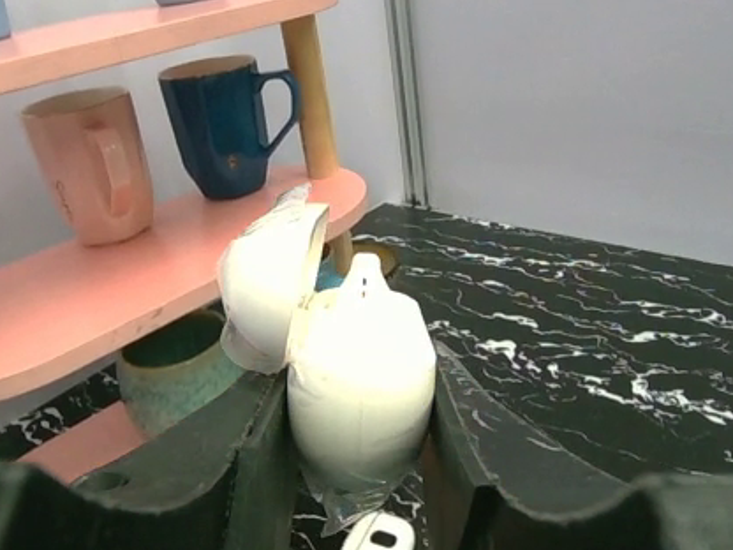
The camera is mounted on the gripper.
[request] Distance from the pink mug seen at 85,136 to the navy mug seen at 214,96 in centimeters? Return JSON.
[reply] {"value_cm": 11.0}
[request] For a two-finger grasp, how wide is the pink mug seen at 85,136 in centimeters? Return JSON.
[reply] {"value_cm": 7.5}
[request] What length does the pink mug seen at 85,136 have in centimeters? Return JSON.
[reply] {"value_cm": 11.7}
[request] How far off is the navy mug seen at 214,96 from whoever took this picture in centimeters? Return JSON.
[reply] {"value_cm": 55.5}
